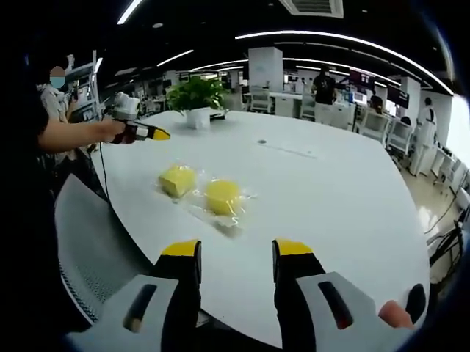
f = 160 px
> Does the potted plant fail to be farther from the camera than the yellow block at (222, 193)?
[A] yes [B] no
B
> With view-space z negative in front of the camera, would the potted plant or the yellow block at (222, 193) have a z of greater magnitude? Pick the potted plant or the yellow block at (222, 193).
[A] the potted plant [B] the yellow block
A
